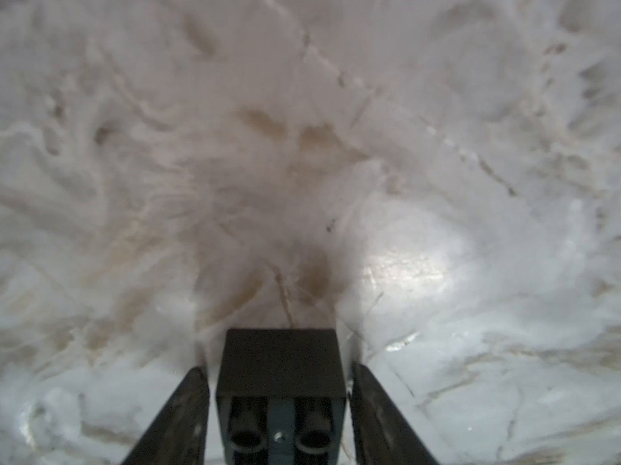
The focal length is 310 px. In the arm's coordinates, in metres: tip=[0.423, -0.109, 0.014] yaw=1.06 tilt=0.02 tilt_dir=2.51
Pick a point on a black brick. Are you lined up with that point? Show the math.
Black brick: at (282, 364)
Where the gripper would land: (280, 381)
Gap right in the image ≈ 0.001 m
Gap up in the image ≈ 0.017 m
Image right, in the arm's axes = (cos(yaw), sin(yaw)) = (cos(1.06), sin(1.06)) = (0.489, 0.872)
Image up, in the arm's axes = (-sin(yaw), cos(yaw)) = (-0.872, 0.489)
Move = gap right * image right + gap up * image up = 0.001 * (0.489, 0.872) + 0.017 * (-0.872, 0.489) = (-0.014, 0.009) m
Target = tip + move = (0.423, -0.109) + (-0.014, 0.009) = (0.409, -0.100) m
Length of the move = sqrt((-0.014)^2 + 0.009^2) = 0.017 m
Lined up (within 0.02 m)? 0.017 < 0.02, so yes
